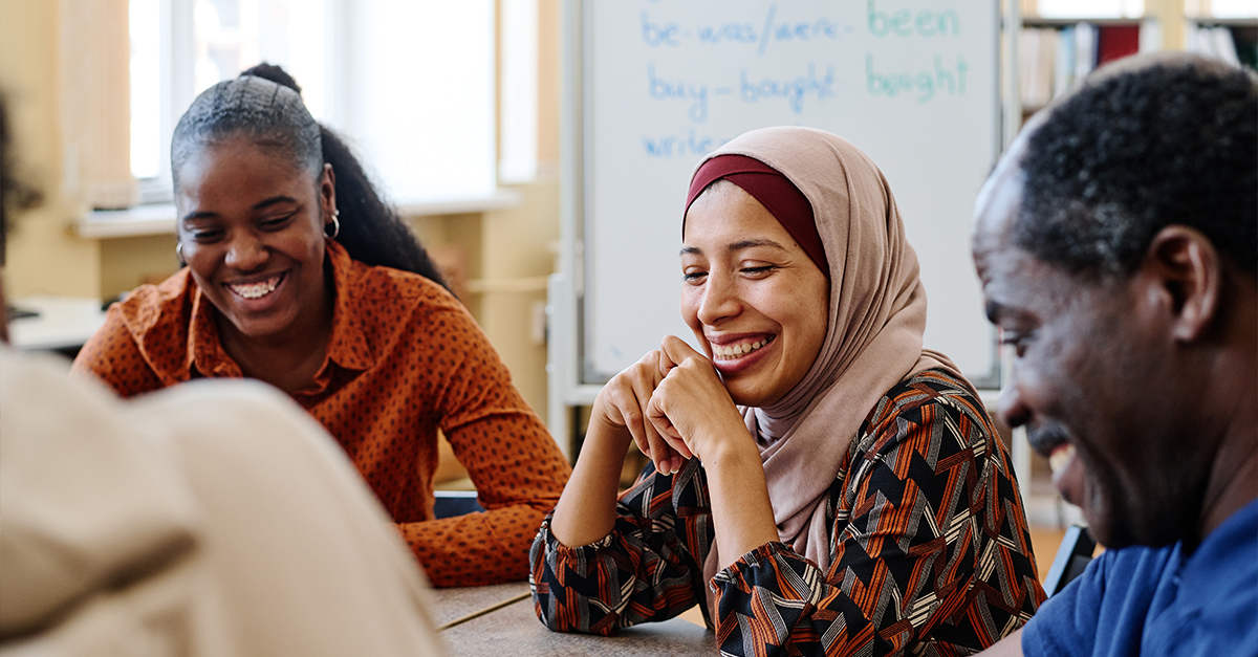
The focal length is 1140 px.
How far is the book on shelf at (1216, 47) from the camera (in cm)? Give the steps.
Opposite edges: (1185, 42), (1239, 60)
Real size ≈ 23.5 cm
Size in pixels = sqrt((1239 - 1185)^2 + (60 - 42)^2) = 57 px
Distance from the camera = focal length * real size / size in pixels = 1140 * 23.5 / 57 = 470.0 cm
